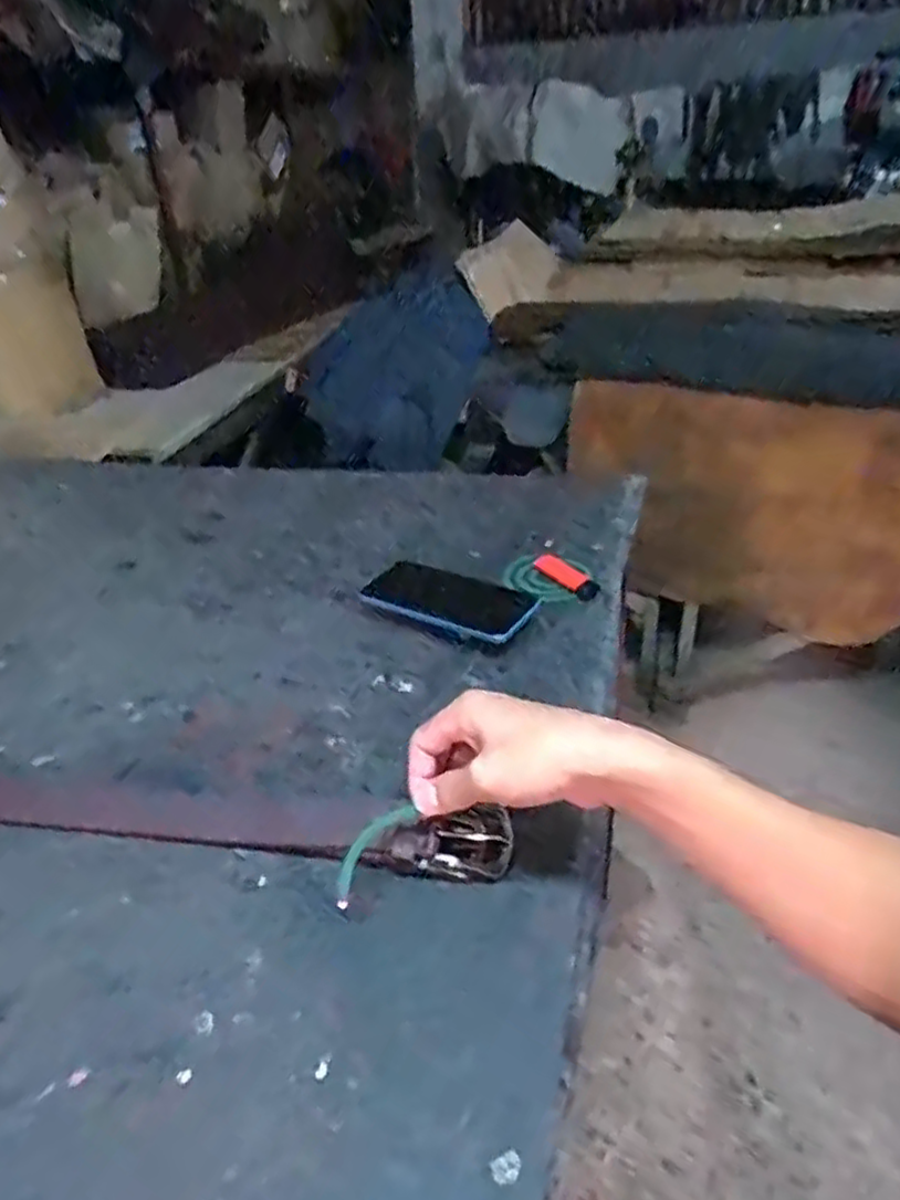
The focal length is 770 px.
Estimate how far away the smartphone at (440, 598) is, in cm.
75.2
